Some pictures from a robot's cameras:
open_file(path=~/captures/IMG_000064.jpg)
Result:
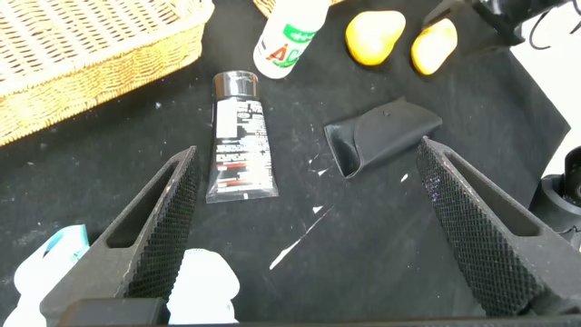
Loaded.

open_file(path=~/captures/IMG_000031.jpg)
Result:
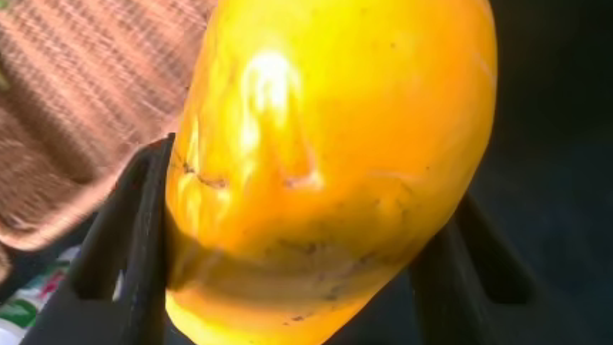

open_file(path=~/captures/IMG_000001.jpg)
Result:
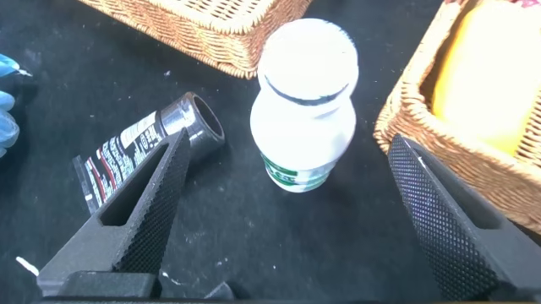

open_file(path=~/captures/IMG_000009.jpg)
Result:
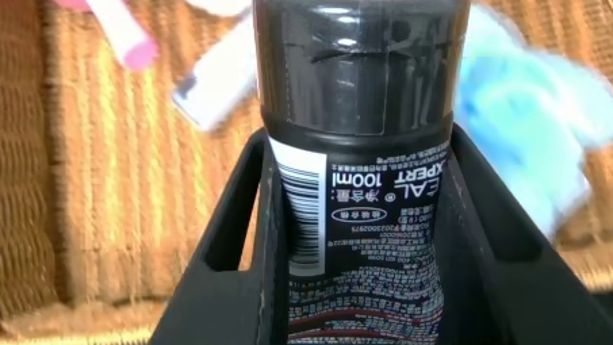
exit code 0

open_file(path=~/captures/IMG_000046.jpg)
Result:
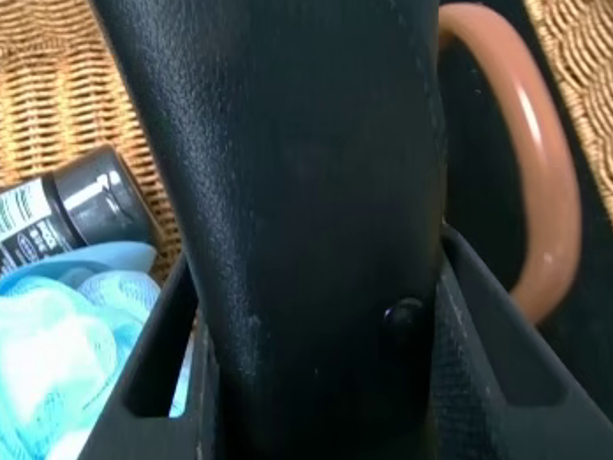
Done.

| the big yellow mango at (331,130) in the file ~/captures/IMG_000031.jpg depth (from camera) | 3.1 inches |
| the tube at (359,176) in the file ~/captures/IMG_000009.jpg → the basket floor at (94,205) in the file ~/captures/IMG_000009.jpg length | 10.0 inches |
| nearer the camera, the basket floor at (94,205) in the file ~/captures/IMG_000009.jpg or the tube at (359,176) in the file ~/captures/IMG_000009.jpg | the tube |
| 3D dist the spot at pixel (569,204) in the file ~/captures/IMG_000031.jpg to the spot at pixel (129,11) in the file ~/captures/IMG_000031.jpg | 9.5 inches |
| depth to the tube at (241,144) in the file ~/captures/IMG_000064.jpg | 11.5 inches |
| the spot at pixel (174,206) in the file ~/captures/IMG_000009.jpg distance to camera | 11.5 inches |
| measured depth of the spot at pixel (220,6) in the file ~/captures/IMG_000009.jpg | 11.1 inches |
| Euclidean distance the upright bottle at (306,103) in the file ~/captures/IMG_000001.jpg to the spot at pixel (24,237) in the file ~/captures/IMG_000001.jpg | 10.6 inches |
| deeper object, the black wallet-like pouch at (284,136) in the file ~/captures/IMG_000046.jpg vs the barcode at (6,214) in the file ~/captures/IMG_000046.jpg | the barcode |
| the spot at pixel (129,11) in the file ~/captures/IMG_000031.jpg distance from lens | 9.5 inches |
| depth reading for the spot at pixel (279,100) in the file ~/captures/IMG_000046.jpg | 2.9 inches |
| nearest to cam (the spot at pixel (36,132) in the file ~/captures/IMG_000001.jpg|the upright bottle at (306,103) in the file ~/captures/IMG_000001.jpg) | the upright bottle at (306,103) in the file ~/captures/IMG_000001.jpg |
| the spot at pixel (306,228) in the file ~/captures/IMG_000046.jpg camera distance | 3.2 inches |
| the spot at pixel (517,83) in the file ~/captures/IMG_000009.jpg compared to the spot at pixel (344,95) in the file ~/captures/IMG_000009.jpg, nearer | the spot at pixel (344,95) in the file ~/captures/IMG_000009.jpg |
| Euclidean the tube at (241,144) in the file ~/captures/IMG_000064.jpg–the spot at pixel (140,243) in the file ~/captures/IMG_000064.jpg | 8.7 inches |
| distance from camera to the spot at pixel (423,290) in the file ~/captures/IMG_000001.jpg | 7.5 inches |
